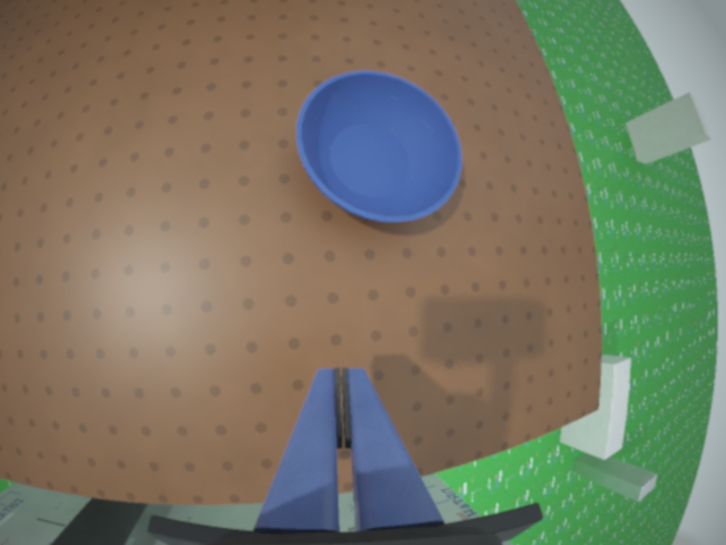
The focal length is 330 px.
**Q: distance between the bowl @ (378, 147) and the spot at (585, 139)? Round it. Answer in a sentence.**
I get 215 centimeters.

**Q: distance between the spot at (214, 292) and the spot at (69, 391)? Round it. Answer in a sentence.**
I get 13 centimeters.

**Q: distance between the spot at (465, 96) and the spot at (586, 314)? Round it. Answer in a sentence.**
I get 23 centimeters.

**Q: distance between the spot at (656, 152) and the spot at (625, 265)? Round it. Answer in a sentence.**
I get 97 centimeters.

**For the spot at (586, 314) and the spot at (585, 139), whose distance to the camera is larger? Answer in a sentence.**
The spot at (585, 139) is further.

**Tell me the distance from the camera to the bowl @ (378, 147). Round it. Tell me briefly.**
22 centimeters.

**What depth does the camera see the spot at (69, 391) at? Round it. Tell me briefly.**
15 centimeters from the camera.

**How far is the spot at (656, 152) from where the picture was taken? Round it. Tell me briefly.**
Approximately 167 centimeters.

